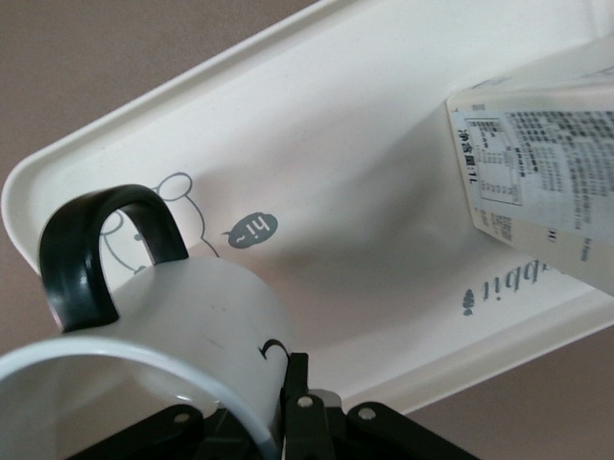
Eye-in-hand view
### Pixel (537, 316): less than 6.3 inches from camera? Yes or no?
no

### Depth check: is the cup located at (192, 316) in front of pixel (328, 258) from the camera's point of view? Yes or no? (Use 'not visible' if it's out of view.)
yes

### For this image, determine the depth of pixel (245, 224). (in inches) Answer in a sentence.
It's roughly 7.7 inches from the lens.

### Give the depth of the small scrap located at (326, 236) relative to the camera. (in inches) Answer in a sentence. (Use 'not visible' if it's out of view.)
not visible

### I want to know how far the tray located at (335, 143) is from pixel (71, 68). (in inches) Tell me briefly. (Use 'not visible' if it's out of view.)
About 5.0 inches.

